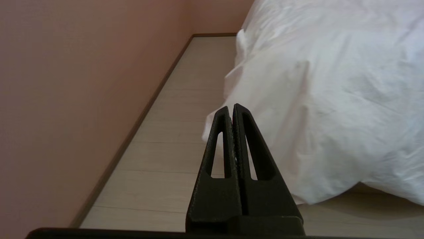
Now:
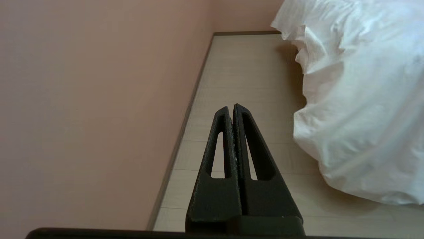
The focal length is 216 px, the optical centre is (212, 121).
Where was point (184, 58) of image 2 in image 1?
[137, 61]
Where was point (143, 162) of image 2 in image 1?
[66, 162]
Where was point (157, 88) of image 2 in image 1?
[90, 92]
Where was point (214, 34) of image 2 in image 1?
[193, 35]
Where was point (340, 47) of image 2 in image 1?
[251, 51]
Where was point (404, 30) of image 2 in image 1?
[298, 37]
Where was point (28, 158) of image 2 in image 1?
out of view
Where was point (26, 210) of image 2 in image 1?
out of view
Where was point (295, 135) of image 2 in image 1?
[205, 137]
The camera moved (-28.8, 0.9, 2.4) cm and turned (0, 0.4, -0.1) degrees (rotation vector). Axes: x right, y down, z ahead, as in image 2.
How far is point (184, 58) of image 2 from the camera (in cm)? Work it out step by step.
In image 1: (137, 61)
Lens distortion: small
Without the rotation = (137, 61) rotated by (0, -0.4, 0.1) degrees = (135, 61)
Parallax in x = 135 - 184 = -49 px
Pixels from centre = 135 - 212 = -77 px
Depth = (focal length * move right - pixels from centre * move ahead) / parallax = (216 * (-28.8) - (-77) * 2.4) / (-49) = (-6220.8 - (-184.8)) / (-49) = -6036 / (-49) = 123.2 cm
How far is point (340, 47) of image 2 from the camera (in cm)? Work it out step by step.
In image 1: (251, 51)
Lens distortion: small
Without the rotation = (251, 51) rotated by (0, -0.4, 0.1) degrees = (250, 51)
Parallax in x = 250 - 340 = -90 px
Pixels from centre = 250 - 212 = 38 px
Depth = (focal length * move right - pixels from centre * move ahead) / parallax = (216 * (-28.8) - 38 * 2.4) / (-90) = (-6220.8 - 91.2) / (-90) = -6312 / (-90) = 70.1 cm
